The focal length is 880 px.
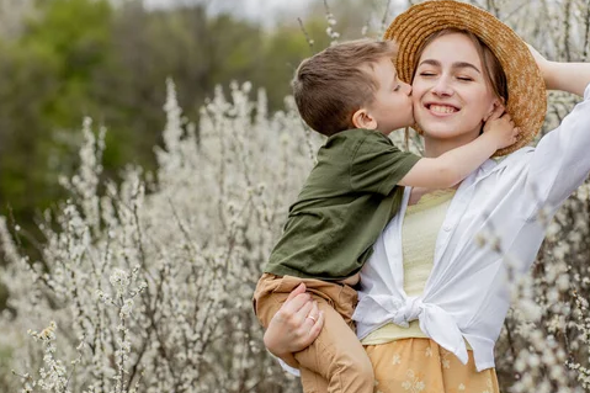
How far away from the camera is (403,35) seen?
2473 mm

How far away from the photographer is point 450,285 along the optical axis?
2.10 meters

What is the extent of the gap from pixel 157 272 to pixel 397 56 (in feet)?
7.10

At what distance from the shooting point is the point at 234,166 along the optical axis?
5799mm

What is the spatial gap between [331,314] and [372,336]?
115 millimetres

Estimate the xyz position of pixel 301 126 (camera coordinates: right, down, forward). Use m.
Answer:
(0.03, -0.37, 4.73)

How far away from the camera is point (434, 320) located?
2.04m

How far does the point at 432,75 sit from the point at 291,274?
0.64 meters

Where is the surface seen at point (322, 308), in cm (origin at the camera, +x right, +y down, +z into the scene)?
(7, 27, 216)

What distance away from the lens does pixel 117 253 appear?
4.02 metres

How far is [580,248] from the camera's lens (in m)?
4.12

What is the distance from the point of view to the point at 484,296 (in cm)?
209

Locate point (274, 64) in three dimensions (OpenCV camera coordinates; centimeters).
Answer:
(-50, -316, 2131)

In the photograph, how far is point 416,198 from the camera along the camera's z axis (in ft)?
7.48

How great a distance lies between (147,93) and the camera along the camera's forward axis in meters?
21.4

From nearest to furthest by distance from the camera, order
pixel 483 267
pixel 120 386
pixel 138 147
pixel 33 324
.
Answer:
1. pixel 483 267
2. pixel 120 386
3. pixel 33 324
4. pixel 138 147

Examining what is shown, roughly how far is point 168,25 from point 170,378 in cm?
1905

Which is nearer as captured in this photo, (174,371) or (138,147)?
(174,371)

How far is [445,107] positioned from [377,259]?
0.43 meters

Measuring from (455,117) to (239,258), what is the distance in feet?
7.40

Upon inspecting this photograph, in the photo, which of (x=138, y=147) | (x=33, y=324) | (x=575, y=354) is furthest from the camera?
(x=138, y=147)

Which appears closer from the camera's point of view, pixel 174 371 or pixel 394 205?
pixel 394 205

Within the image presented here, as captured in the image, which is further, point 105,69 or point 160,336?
point 105,69
